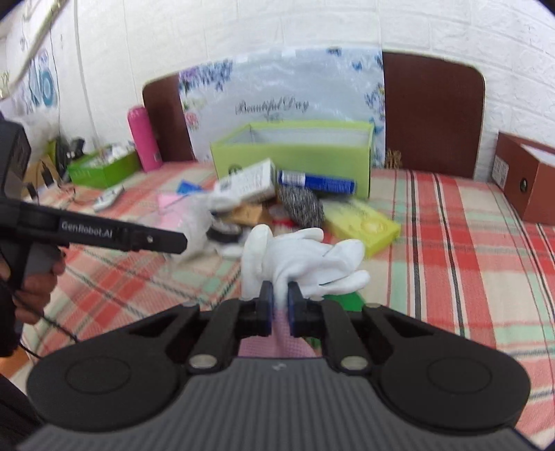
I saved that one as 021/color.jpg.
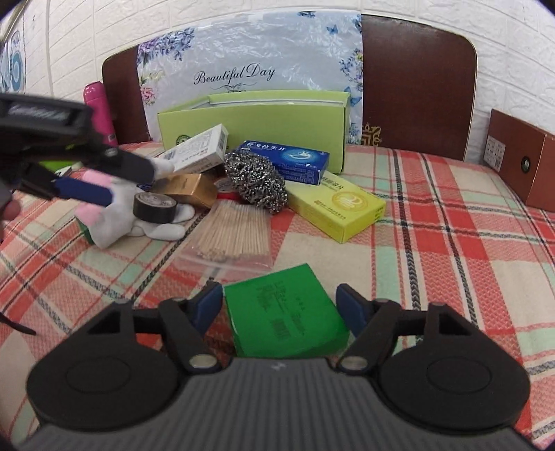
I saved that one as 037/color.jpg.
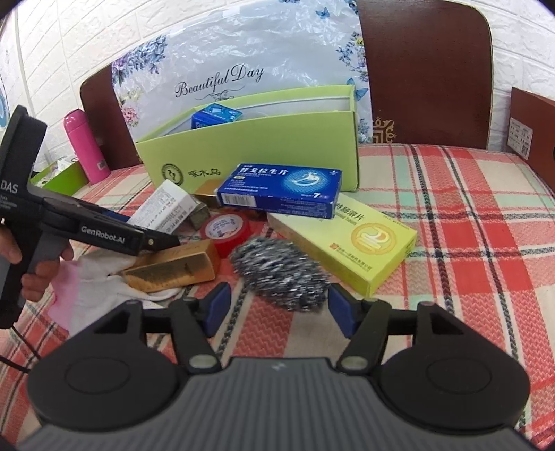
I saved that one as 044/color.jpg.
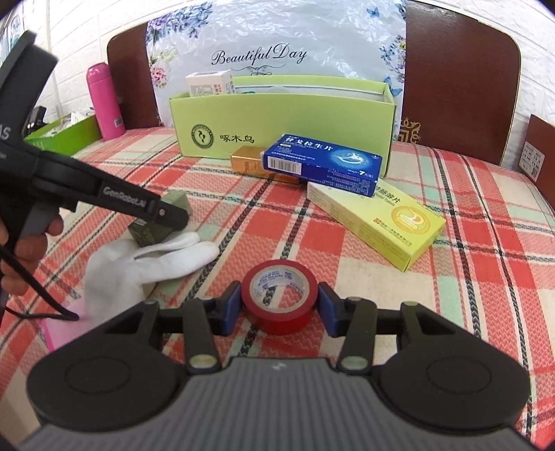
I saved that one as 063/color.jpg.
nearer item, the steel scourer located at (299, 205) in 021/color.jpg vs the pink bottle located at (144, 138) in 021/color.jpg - The steel scourer
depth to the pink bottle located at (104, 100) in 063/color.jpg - 17.5 inches
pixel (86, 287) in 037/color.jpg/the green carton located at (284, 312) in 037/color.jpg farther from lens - Pixel (86, 287) in 037/color.jpg
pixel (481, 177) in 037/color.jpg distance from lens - 12.2 inches
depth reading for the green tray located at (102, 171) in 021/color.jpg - 22.5 inches
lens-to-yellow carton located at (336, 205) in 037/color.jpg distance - 9.3 inches
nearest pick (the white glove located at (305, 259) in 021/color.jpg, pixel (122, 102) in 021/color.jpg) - The white glove located at (305, 259) in 021/color.jpg
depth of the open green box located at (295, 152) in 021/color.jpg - 15.3 inches
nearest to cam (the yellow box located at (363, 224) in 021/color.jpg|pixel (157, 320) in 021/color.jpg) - Pixel (157, 320) in 021/color.jpg
